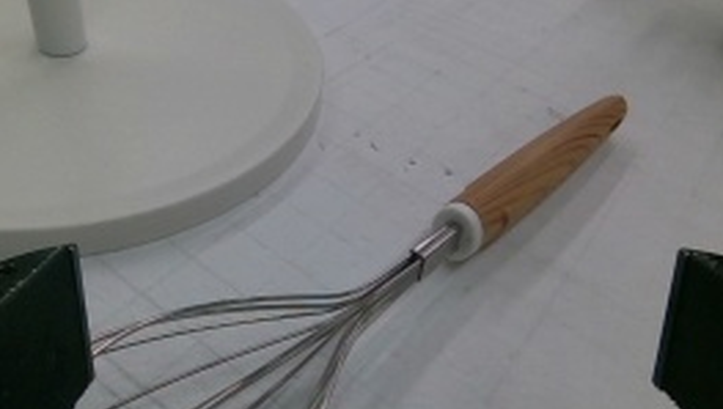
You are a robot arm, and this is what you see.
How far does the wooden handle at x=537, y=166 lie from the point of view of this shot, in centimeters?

Estimated at 21.4 cm.

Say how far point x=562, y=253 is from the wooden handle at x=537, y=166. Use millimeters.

Estimated: 32 mm.

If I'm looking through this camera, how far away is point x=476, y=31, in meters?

Looks like 0.329 m.

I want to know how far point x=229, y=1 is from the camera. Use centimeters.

Roughly 28.4 cm.

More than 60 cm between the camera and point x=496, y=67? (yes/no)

no

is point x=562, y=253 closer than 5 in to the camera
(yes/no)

no

